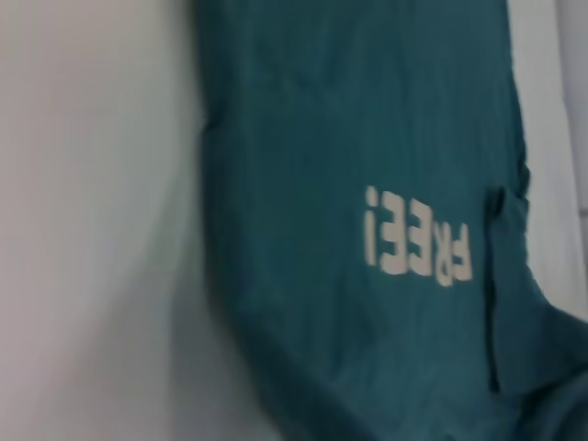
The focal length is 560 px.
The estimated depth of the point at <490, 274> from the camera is 52.0 cm.
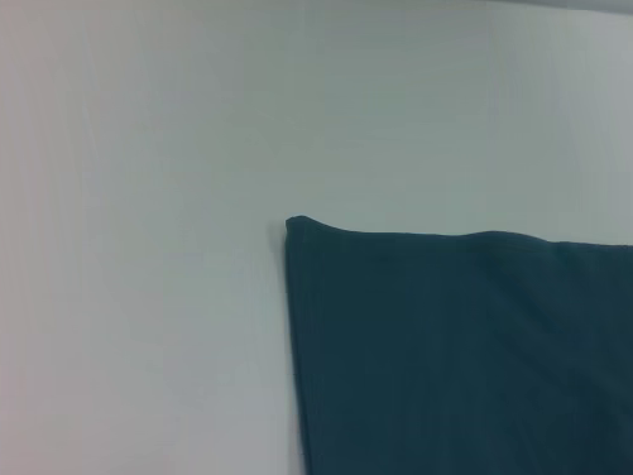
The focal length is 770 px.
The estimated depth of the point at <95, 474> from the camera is 32.3 cm.
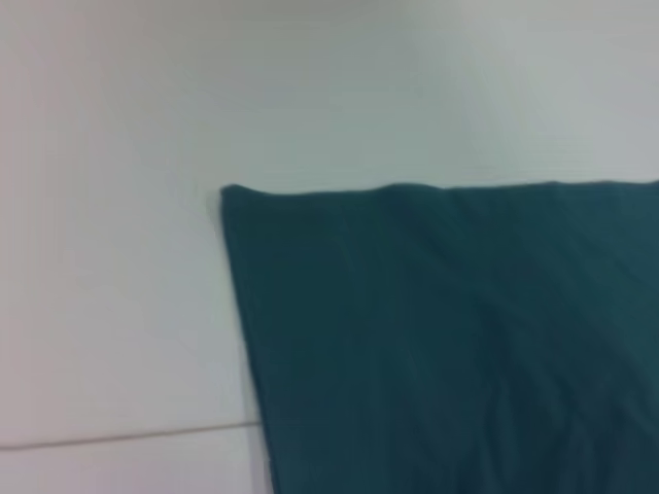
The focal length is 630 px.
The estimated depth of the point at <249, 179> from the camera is 45.1 cm.
